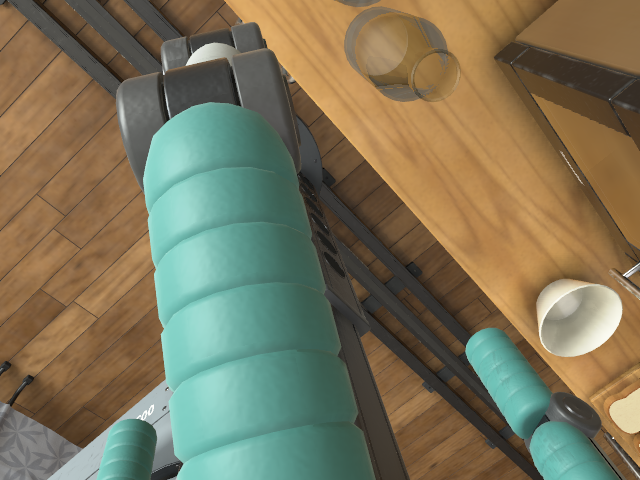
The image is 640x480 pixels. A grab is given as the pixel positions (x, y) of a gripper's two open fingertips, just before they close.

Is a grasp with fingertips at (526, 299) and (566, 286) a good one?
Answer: No

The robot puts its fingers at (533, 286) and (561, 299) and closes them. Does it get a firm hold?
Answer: Yes

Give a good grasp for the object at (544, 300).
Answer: [[533, 283], [560, 302]]

